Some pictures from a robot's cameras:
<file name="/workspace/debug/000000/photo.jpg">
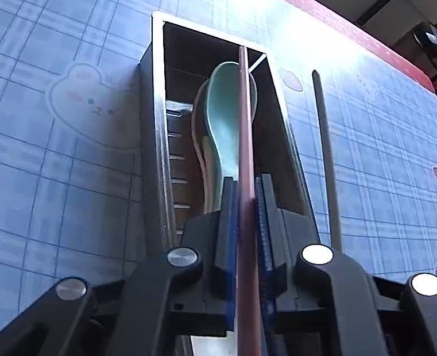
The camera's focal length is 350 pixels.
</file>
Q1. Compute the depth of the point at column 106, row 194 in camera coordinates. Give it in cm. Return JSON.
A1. {"estimate_cm": 18.9}

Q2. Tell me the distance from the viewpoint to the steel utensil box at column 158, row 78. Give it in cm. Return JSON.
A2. {"estimate_cm": 18.6}

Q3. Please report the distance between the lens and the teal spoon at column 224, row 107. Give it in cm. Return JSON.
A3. {"estimate_cm": 22.1}

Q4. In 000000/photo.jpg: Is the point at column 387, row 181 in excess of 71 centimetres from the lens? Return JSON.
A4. {"estimate": false}

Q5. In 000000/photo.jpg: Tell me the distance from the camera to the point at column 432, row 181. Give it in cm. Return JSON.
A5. {"estimate_cm": 40.1}

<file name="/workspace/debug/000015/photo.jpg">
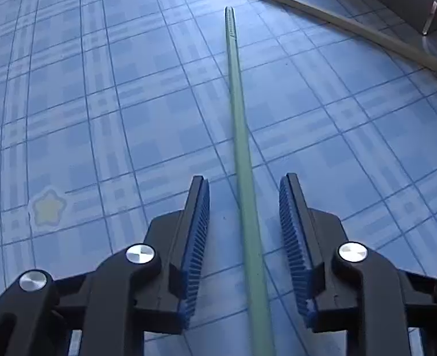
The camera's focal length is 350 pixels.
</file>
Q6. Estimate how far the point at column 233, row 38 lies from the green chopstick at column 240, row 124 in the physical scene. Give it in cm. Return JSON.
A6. {"estimate_cm": 5.5}

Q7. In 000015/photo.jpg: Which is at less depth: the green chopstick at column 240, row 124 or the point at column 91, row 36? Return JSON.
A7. {"estimate": "green chopstick at column 240, row 124"}

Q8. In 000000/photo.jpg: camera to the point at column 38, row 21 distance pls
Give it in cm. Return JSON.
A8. {"estimate_cm": 19.9}

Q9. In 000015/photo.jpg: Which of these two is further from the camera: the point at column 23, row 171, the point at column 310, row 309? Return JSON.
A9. {"estimate": "point at column 23, row 171"}

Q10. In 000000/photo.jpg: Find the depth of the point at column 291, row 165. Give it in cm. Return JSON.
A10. {"estimate_cm": 21.9}

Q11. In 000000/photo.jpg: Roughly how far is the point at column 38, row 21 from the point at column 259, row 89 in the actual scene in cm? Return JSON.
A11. {"estimate_cm": 16.6}

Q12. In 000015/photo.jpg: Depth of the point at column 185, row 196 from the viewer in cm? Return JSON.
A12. {"estimate_cm": 13.7}

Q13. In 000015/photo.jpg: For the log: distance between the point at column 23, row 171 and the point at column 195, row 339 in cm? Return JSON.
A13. {"estimate_cm": 10.5}

